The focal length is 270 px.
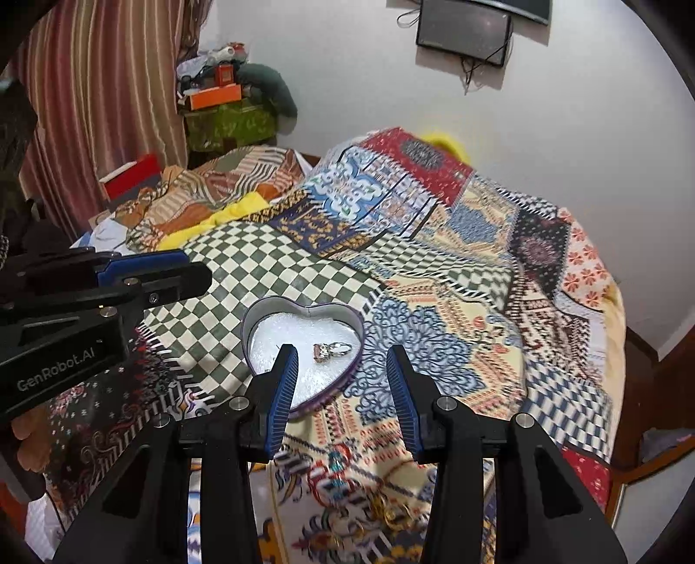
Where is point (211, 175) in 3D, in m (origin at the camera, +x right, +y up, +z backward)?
(-0.480, 0.421, -0.876)

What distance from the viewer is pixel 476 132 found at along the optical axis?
98.0 centimetres

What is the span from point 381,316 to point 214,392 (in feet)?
0.543

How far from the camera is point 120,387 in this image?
0.553 ft

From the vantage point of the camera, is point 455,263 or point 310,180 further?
point 310,180

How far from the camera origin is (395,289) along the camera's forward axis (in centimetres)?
27.8

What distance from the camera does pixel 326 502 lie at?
5.00 inches

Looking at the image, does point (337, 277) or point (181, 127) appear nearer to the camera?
point (337, 277)

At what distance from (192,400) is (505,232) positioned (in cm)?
61.1

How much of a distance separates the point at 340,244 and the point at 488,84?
1.144 m

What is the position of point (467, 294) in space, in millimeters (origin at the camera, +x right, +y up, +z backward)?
(151, -9, -291)

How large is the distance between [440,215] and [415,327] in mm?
321

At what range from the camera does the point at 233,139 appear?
1.021 meters

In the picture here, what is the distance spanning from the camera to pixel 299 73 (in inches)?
46.61

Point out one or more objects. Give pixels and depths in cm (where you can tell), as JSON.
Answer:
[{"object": "heart tin", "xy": [304, 313], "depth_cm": 23.3}, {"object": "ring", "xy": [331, 350]}]

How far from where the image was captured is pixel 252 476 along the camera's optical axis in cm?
13.8

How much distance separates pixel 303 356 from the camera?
207 mm

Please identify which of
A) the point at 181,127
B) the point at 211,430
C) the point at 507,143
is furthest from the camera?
the point at 181,127
